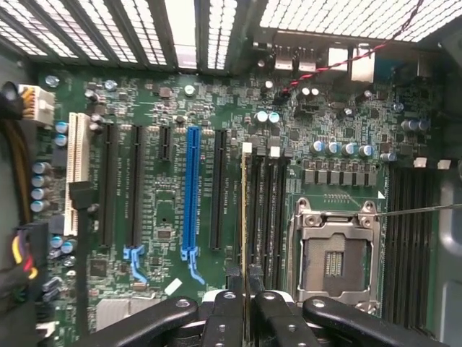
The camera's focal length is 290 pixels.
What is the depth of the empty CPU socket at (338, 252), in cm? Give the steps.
True span ~ 7.6 cm
Edge pixels: (289, 250), (379, 255)
Span in pixels = sqrt((379 - 289)**2 + (255 - 250)**2) = 90 px
Distance from the camera = focal length * true span / span in pixels = 290 * 7.6 / 90 = 24.5 cm
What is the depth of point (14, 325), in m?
0.167
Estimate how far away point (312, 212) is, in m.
0.223
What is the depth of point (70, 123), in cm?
19.4
